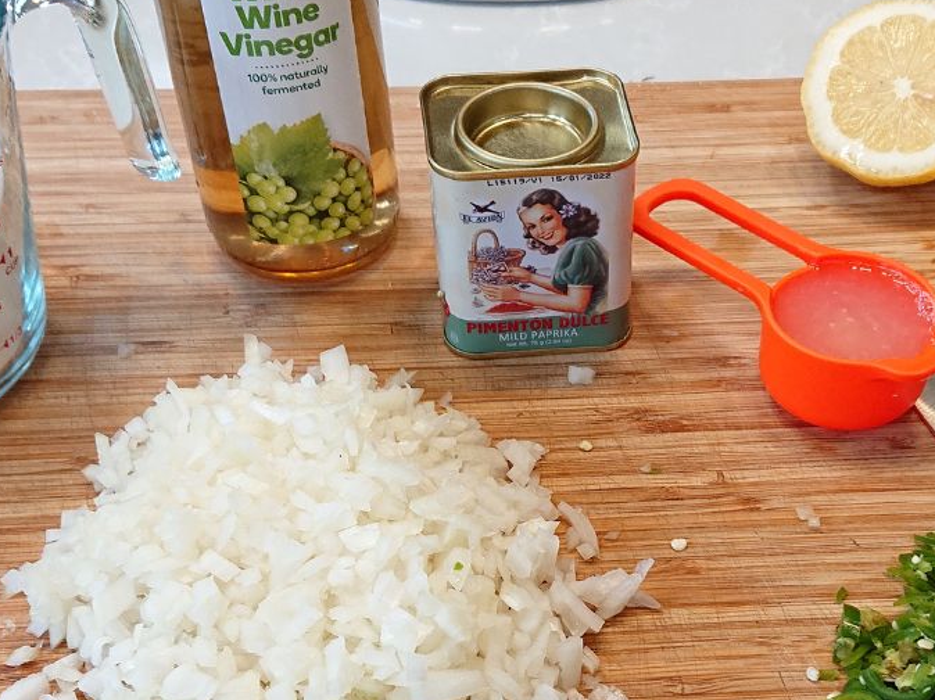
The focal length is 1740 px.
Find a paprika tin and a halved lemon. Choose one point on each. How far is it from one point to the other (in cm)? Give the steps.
Paprika tin: pixel (530, 210), depth: about 48.9 cm
Halved lemon: pixel (903, 90), depth: about 56.7 cm
Gap across the image: about 13.4 cm
Depth gap = 56.7 - 48.9 = 7.8 cm
Distance = sqrt(gap across the image^2 + depth gap^2) = sqrt(13.4^2 + 7.8^2) = 15.5 cm
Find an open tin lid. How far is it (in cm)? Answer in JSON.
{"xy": [527, 126], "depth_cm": 50.3}
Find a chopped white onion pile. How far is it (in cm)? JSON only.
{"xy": [318, 611], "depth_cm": 43.2}
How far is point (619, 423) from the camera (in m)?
0.512
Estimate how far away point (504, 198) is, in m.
0.486
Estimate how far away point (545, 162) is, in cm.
48.1
